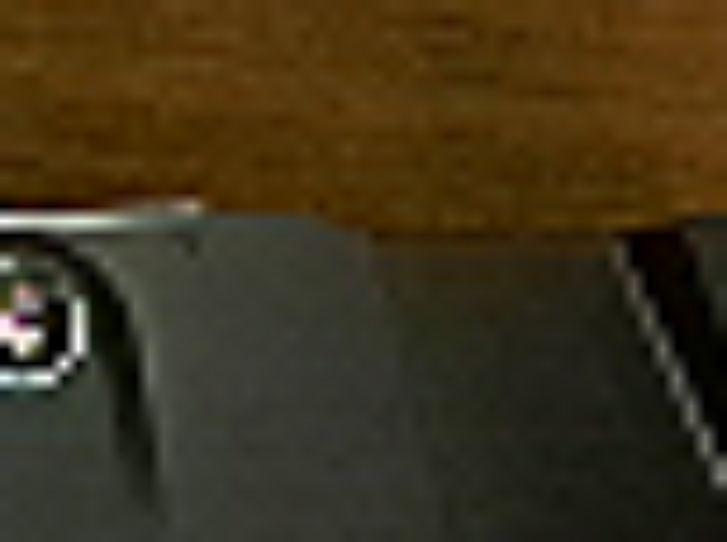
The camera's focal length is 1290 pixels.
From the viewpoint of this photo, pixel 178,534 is 521 millimeters away.
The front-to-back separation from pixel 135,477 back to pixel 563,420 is 130 millimeters.
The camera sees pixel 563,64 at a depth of 952 millimeters.
